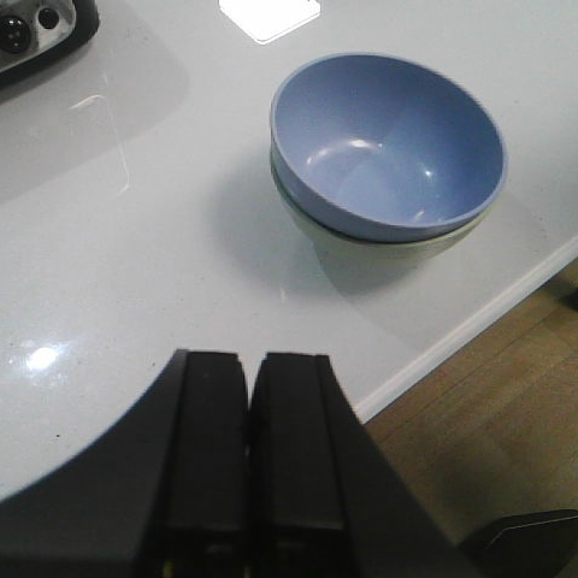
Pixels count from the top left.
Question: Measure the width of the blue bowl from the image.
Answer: Roughly 0.133 metres

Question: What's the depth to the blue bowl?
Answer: Roughly 0.388 metres

